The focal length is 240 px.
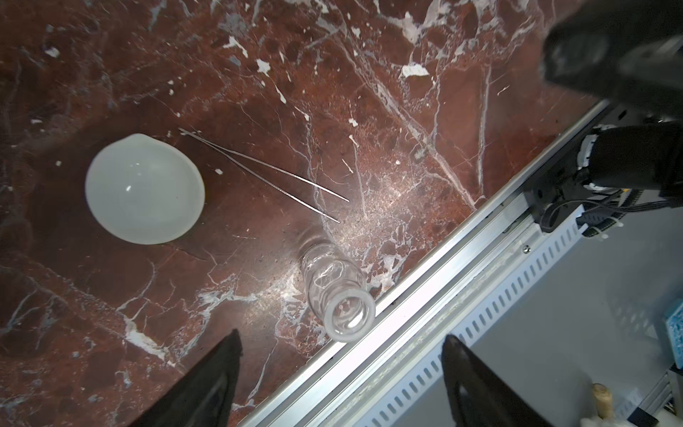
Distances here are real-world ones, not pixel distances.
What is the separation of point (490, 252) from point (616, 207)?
0.665 ft

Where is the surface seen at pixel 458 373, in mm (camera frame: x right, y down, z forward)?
(40, 51, 80)

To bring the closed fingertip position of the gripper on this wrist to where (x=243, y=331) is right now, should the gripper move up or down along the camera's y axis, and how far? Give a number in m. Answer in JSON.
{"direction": "down", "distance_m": 0.048}

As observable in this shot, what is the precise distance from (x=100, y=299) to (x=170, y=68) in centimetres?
16.8

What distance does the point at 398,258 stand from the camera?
0.806ft

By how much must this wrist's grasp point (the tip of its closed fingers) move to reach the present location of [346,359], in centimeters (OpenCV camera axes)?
(0.8, 9.0, 15.2)

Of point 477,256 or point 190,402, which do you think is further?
point 477,256

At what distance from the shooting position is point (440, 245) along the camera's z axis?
10.18 inches

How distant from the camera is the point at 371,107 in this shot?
214mm

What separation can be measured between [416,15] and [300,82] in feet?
0.396

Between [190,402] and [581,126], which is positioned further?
[581,126]

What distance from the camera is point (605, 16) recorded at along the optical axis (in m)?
0.050

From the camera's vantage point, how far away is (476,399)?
0.233ft

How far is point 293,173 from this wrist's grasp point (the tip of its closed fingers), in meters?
0.142

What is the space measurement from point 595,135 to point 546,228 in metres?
0.109

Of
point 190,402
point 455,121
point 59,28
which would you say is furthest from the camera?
point 455,121

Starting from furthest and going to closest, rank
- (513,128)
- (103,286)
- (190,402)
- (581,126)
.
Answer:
(581,126) > (513,128) > (103,286) > (190,402)

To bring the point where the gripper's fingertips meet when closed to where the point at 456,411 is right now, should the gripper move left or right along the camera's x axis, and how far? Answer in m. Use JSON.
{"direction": "right", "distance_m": 0.041}

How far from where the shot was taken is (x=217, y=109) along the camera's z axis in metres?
0.181

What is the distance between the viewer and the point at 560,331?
331mm

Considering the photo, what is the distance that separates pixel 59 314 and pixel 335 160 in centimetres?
23.3

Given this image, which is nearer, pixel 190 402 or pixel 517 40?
pixel 190 402

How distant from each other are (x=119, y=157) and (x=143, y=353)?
0.146 metres

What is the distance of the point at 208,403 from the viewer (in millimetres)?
75

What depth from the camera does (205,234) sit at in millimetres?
192

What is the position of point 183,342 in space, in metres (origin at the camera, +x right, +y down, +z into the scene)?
(-0.131, 0.102, 0.200)

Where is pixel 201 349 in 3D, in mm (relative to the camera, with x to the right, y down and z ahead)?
(-119, 110, 205)
